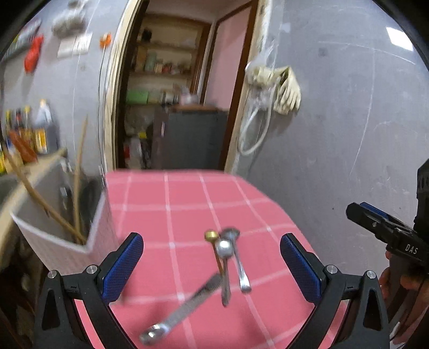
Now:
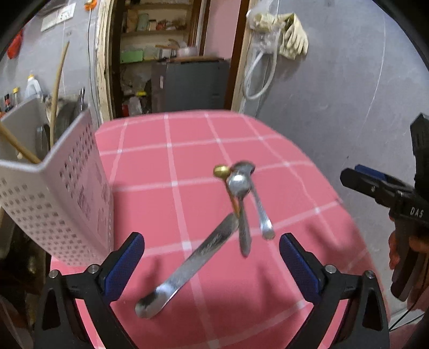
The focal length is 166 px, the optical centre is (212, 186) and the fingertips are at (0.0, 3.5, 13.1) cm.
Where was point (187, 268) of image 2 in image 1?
[180, 312]
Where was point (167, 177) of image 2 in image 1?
[166, 238]
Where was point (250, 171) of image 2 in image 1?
[235, 236]
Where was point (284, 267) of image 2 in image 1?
[257, 316]
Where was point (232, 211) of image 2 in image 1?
[218, 270]
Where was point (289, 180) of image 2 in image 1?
[269, 243]
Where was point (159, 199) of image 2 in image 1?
[159, 257]
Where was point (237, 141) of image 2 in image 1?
[227, 206]
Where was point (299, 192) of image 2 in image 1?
[277, 254]
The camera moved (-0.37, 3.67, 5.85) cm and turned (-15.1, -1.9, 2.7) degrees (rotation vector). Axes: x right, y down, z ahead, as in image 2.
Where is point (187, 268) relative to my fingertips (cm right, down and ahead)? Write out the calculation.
In image 1: (180, 312)
Lens distortion: too large to triangulate
Depth ≈ 15.1 cm
Right of the camera ≈ -2.5 cm
Down from the camera ≈ 8.2 cm
Offset = (right, down, depth) − fingertips = (-2.5, 8.2, 15.1) − (0.0, 3.5, 13.1) = (-2.5, 4.7, 2.0) cm
Would the fingertips close on that exact spot? no
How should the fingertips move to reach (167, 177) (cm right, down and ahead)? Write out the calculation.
In image 1: (166, 238)
Lens distortion: too large to triangulate
Depth ≈ 25.3 cm
Right of the camera ≈ -7.0 cm
Down from the camera ≈ -1.5 cm
Offset = (right, down, depth) − fingertips = (-7.0, -1.5, 25.3) − (0.0, 3.5, 13.1) = (-7.0, -5.0, 12.2) cm
Would the fingertips close on that exact spot? no
